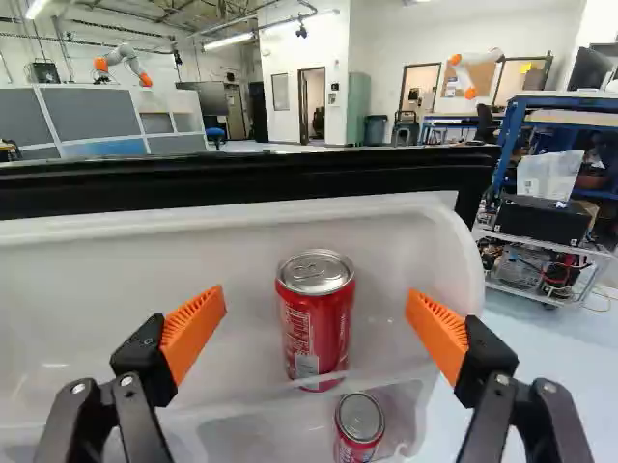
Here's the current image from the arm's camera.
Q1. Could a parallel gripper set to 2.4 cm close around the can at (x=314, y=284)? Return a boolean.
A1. False

